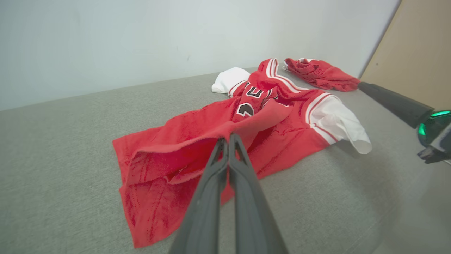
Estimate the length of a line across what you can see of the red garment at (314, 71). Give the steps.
Physical span ~ 20.1 cm
Edges: (287, 58), (353, 90)
Apparent span = sqrt((353 - 287)**2 + (90 - 58)**2) = 73 px
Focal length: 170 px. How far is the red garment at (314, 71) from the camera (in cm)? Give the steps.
Depth = focal length * physical span / apparent span = 170 * 20.1 / 73 = 46.8 cm
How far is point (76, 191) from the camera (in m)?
0.193
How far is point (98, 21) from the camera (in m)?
0.417
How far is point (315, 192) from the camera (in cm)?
22.9
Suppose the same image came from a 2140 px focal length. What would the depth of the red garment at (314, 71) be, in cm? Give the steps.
Depth = focal length * physical span / apparent span = 2140 * 20.1 / 73 = 589.2 cm
